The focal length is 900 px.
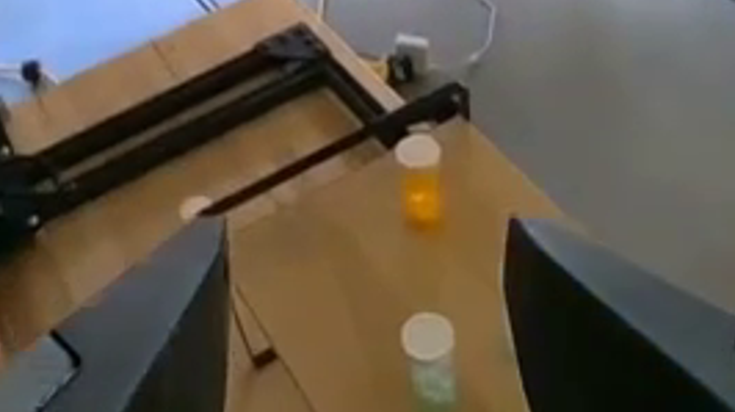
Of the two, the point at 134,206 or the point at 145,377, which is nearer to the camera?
the point at 145,377

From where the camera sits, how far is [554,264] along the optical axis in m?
0.092

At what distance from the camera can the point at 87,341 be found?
0.238 ft

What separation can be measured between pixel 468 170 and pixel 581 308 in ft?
1.704

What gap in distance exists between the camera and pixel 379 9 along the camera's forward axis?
7.475ft

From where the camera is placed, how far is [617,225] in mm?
1774

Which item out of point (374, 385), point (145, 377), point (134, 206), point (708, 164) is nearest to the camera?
point (145, 377)

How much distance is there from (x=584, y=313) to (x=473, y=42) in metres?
2.123

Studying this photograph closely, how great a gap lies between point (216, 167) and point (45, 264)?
0.176m

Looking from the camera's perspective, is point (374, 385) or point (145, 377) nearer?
point (145, 377)

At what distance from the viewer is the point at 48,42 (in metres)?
2.384

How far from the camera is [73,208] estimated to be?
0.820 meters

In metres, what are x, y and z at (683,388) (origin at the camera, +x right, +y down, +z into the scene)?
(0.023, 0.013, 0.071)

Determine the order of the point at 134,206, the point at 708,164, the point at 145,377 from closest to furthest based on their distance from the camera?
the point at 145,377 < the point at 134,206 < the point at 708,164

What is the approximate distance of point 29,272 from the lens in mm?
778

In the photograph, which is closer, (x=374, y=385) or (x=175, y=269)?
(x=175, y=269)

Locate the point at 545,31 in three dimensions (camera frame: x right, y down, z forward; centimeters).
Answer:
(42.1, -41.9, 214.5)

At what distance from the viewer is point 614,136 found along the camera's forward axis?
191.0cm

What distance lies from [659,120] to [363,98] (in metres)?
1.244

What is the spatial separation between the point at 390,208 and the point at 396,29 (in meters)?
1.693

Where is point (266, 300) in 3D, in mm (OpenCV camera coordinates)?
(-63, 56, 555)

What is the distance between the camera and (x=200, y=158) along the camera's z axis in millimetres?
846

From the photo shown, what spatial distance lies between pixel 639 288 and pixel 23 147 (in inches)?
34.11
